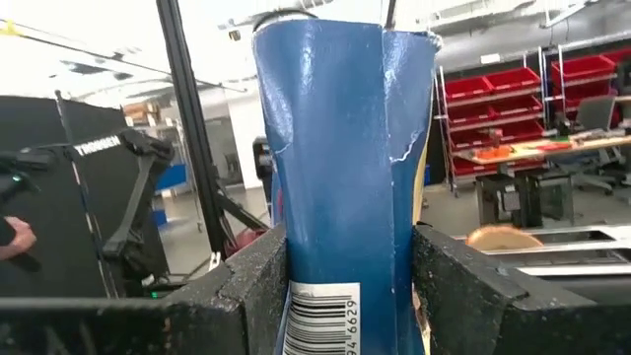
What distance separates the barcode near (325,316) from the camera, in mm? 89 millimeters
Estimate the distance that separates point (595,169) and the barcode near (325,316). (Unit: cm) 456.3 centimeters
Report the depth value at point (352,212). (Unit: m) 0.086 meters
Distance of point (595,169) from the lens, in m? 3.459 meters
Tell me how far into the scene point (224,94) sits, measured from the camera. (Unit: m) 4.508 meters
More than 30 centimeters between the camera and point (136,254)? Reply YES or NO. YES
